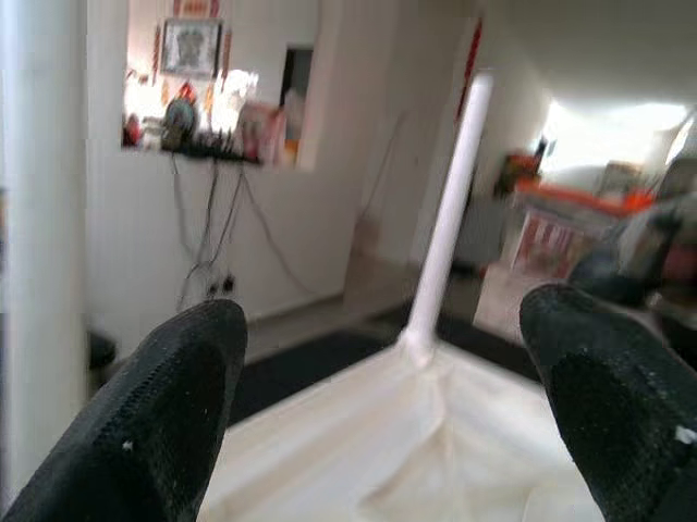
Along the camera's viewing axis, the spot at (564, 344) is 79 millimetres out.
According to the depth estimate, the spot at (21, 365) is 210 millimetres from the camera.
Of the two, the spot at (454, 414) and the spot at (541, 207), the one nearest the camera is the spot at (454, 414).
